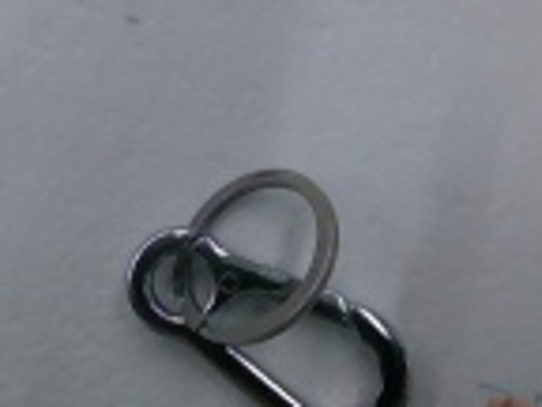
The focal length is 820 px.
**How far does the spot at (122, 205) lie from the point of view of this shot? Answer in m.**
0.145 metres.

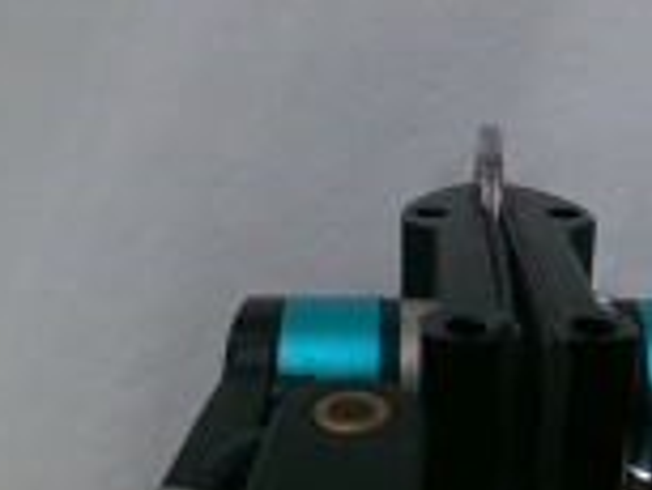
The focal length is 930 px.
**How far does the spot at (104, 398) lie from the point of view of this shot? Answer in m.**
0.136 metres.

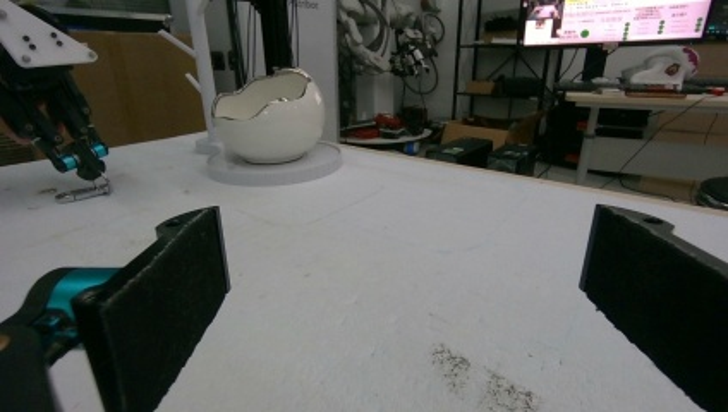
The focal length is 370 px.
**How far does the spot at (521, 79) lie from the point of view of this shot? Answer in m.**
2.707 metres.

